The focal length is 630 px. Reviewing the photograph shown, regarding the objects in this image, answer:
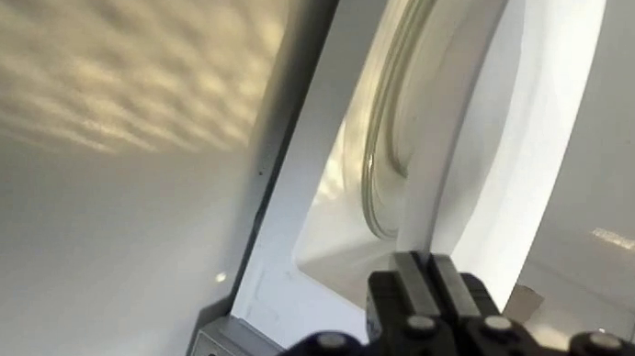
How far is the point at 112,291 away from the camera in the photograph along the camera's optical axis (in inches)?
12.04

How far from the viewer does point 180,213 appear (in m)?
0.33

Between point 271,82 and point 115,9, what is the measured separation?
11.6 cm

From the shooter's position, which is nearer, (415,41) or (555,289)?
(415,41)

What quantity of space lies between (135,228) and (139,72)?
79 millimetres

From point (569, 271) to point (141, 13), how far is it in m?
0.44

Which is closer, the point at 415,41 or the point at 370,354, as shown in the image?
the point at 370,354

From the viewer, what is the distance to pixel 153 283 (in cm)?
33.1

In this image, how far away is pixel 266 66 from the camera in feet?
1.09

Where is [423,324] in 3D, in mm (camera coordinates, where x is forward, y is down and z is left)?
(122, 29, -21)

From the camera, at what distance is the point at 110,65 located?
0.25 meters

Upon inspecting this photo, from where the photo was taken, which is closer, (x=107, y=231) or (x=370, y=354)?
(x=370, y=354)

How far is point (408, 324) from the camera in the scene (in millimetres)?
122

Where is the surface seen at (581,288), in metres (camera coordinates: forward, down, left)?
(0.538, 0.095, -0.224)

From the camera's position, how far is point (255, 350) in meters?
0.36

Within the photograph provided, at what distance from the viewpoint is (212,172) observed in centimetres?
33.4

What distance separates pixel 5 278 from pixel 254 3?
0.17 metres
